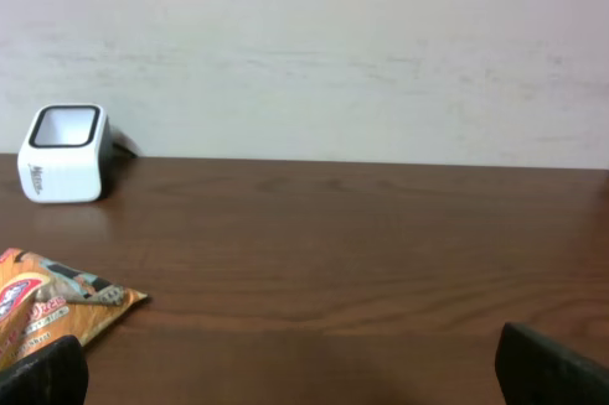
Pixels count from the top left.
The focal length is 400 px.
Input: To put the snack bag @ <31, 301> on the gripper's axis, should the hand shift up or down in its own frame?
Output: Shift down.
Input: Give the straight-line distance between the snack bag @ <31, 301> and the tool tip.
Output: It measures 255 mm.
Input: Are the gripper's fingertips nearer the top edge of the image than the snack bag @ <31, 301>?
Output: No.
